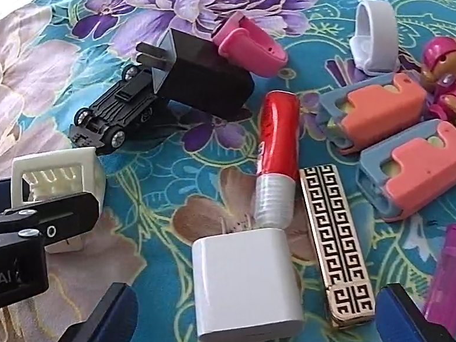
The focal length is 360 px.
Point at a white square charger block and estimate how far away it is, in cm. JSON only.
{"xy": [247, 293], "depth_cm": 13.4}
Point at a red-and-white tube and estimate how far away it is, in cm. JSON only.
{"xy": [276, 182], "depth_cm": 17.1}
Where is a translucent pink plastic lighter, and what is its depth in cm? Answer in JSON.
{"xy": [448, 293], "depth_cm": 14.2}
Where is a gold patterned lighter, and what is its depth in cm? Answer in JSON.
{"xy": [350, 298], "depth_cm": 14.0}
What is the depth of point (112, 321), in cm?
9.4
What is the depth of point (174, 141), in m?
0.21
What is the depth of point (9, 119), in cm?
23.3
